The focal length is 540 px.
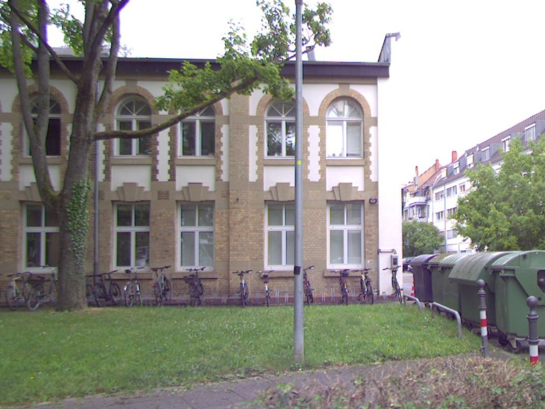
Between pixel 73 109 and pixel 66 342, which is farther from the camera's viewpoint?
pixel 73 109

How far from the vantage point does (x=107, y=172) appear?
741 inches

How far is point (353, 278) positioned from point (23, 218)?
10985mm

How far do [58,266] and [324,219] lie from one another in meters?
8.45

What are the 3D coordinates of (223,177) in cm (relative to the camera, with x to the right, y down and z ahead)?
(-156, -84, 1852)

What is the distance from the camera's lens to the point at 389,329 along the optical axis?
29.2 ft

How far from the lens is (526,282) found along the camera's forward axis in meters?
7.16

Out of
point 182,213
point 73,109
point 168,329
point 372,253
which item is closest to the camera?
point 168,329

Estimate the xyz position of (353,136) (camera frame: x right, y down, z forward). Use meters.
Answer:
(2.88, -2.29, 19.01)

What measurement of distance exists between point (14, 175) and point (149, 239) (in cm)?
469

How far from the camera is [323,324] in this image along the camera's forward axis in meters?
9.46

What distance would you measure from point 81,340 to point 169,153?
35.6 ft

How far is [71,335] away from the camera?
921cm

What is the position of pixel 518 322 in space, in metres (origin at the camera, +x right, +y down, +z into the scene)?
(3.49, 1.60, 7.20)

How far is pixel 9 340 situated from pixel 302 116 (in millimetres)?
5696

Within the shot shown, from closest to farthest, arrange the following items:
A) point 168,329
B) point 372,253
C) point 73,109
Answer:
point 168,329, point 73,109, point 372,253

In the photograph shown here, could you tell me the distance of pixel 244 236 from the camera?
1821 centimetres

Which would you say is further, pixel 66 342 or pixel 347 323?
pixel 347 323

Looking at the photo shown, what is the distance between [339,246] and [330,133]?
383 cm

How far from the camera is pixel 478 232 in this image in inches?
1242

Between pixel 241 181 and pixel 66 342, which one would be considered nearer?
pixel 66 342

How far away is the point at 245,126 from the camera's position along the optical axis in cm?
1858

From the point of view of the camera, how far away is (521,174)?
103ft
